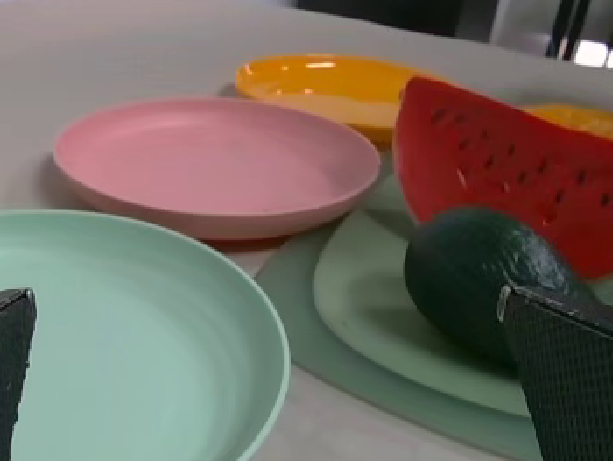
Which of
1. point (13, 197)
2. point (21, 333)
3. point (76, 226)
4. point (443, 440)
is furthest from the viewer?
point (13, 197)

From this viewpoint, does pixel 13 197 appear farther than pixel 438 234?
Yes

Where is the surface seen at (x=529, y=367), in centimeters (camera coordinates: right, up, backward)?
(3.0, -1.9, -9.9)

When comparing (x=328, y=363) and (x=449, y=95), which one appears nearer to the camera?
(x=328, y=363)

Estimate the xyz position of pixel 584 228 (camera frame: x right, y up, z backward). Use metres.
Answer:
(0.119, 0.000, -0.318)

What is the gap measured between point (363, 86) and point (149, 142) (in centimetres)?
23.5

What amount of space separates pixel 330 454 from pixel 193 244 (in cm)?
10.8

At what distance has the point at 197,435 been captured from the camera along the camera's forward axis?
0.223m

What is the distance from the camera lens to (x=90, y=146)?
1.339ft

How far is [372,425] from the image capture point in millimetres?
250

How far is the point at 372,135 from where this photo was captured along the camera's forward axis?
19.36 inches

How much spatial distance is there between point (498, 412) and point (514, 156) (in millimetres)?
130

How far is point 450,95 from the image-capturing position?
1.176ft

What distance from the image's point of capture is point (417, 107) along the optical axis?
36.8 centimetres

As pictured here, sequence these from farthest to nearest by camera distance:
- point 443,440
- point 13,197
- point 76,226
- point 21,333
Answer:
point 13,197
point 76,226
point 443,440
point 21,333

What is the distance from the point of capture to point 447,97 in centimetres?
36.0

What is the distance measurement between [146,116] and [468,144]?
217 millimetres

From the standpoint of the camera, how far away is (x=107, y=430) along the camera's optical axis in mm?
219

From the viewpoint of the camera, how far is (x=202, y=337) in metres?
0.267

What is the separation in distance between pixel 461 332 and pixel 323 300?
6.6 cm

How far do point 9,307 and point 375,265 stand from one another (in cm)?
26.7

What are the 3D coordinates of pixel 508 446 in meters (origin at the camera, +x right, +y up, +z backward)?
(0.070, -0.076, -0.248)

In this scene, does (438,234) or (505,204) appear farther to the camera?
(505,204)
